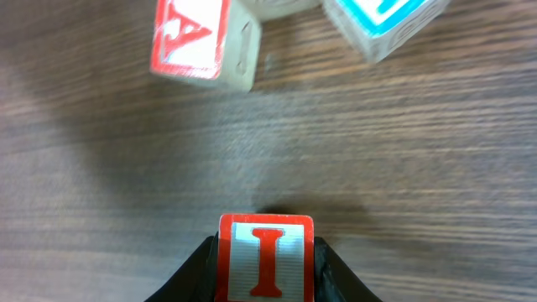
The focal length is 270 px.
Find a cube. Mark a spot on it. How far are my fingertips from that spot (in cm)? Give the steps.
Where the fingertips would meet: pixel (265, 250), depth ≈ 9.5 cm
Cube: pixel (207, 29), depth ≈ 9.2 cm
Forward = object depth - fingertip depth = 9.2 - 9.5 = -0.3 cm
Right of the fingertips ≈ -2.0 cm
Down from the fingertips ≈ -7.6 cm
Straight-line distance = √(forward² + right² + down²) = √((-0.3)² + (-2.0)² + (-7.6)²) = 7.9 cm
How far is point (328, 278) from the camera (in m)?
0.07
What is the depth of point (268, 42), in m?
0.12
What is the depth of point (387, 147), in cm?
10.2
